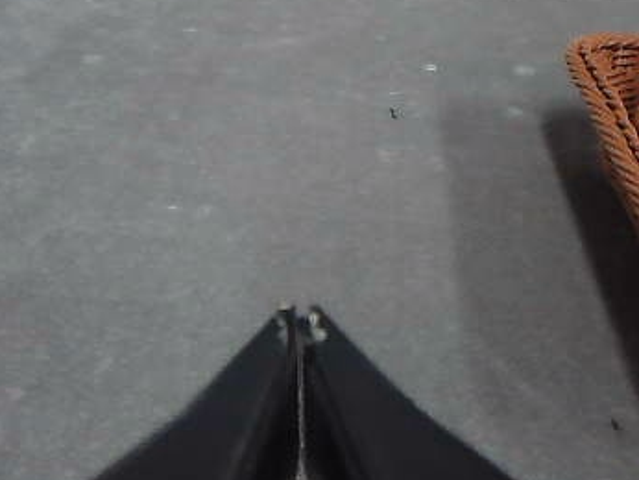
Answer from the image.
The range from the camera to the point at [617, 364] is 33 cm.
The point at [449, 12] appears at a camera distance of 67 cm.
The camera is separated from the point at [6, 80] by 52 cm.
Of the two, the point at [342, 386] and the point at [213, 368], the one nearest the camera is the point at [342, 386].
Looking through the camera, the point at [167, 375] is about 31 cm away.
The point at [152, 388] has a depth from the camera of 31 cm.
